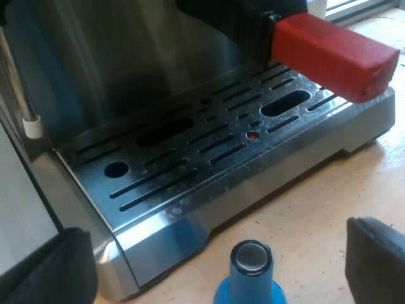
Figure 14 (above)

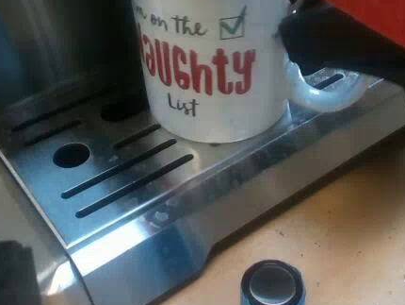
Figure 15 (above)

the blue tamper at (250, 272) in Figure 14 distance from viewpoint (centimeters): 20.6
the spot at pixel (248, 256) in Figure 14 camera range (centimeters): 21.4
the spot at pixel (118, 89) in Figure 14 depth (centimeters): 32.9
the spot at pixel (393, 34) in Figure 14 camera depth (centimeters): 57.8
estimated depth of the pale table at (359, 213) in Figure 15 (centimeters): 33.4
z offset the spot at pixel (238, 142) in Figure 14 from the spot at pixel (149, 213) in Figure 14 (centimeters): 4.9
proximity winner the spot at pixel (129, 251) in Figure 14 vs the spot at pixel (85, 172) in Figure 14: spot at pixel (129, 251) in Figure 14
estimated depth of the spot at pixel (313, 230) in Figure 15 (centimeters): 32.7
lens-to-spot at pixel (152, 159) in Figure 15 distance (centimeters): 29.6
